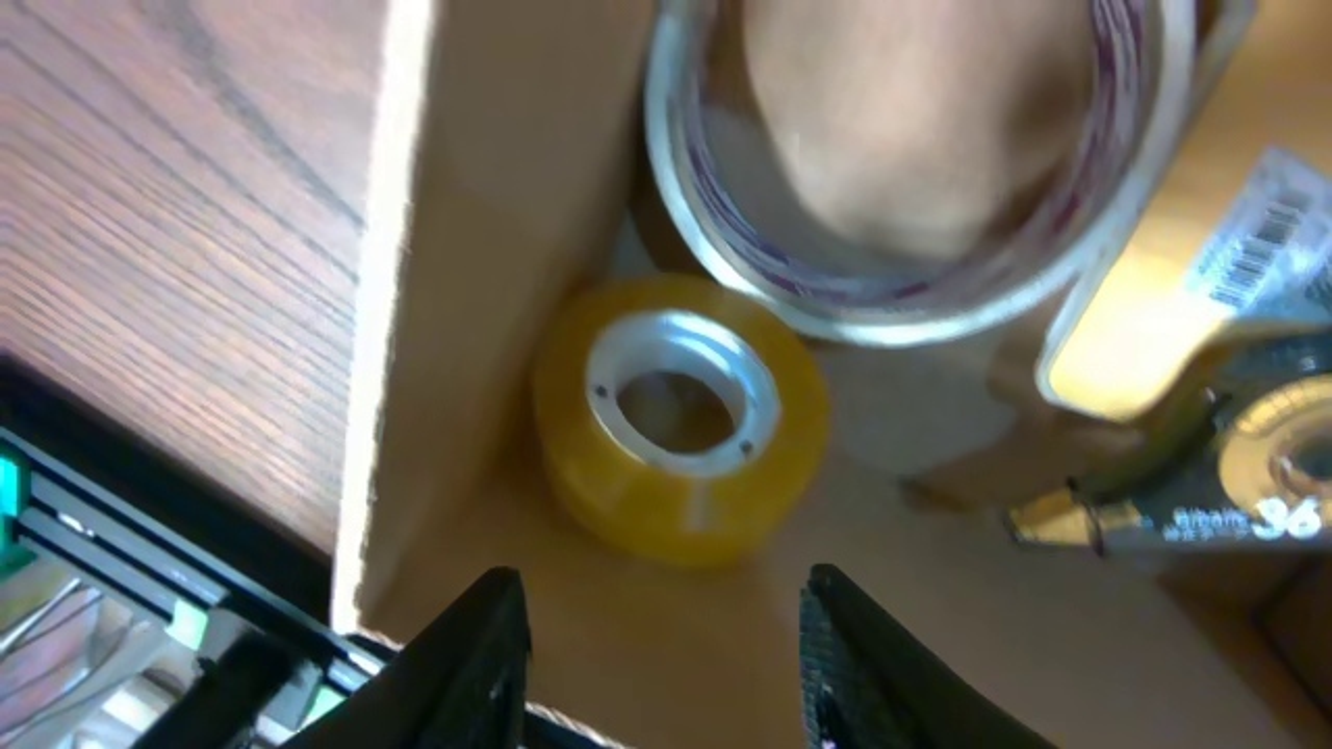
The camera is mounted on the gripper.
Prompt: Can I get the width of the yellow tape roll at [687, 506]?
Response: Approx. 5.4 cm.

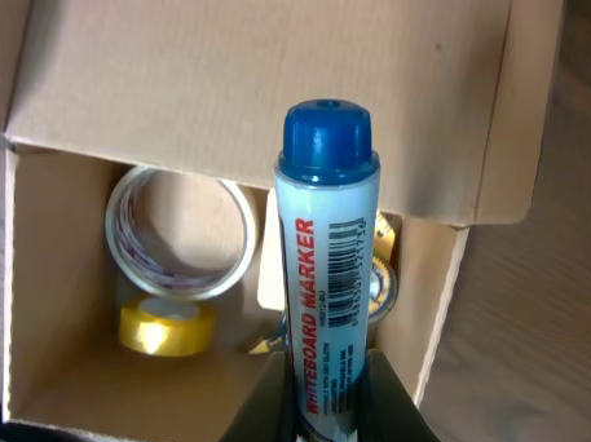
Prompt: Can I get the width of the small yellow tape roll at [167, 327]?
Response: Approx. 3.2 cm.

